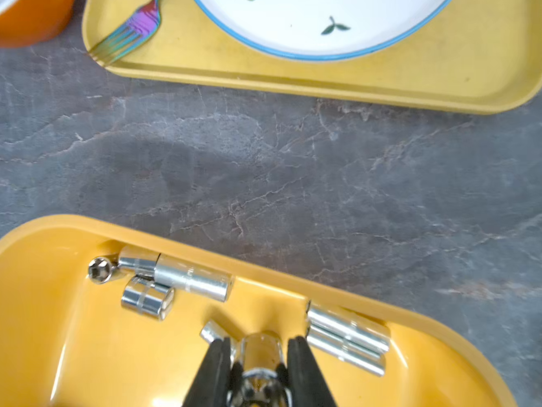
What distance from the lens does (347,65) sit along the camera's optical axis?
187 millimetres

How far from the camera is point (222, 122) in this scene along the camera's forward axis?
19.1 cm

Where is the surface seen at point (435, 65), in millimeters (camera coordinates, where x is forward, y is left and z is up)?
(185, -109, 85)

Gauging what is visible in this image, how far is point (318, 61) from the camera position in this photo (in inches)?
6.56

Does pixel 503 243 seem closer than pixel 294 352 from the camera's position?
No

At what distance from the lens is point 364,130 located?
0.187m

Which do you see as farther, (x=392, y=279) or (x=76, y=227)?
(x=392, y=279)

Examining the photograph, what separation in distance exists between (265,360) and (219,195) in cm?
11.6

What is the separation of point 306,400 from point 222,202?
0.133 meters

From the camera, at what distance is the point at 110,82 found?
19.7 centimetres

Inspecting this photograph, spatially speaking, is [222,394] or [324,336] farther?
[324,336]

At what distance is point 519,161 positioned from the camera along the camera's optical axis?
18.2 centimetres

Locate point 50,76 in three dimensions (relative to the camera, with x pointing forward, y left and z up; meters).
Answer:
(0.199, 0.170, 0.091)

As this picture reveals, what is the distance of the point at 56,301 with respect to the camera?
168 mm

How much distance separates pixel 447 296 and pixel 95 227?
0.659ft

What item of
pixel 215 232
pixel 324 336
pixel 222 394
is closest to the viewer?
pixel 222 394

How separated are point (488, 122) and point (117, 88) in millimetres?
258

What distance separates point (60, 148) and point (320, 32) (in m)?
0.201

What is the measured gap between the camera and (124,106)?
19.4 centimetres

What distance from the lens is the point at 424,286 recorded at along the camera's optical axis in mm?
177

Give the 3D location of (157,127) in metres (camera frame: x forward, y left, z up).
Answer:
(0.192, 0.083, 0.051)

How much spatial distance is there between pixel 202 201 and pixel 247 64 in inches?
3.73

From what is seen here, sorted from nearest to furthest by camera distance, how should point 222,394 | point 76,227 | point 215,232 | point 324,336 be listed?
point 222,394 → point 76,227 → point 324,336 → point 215,232
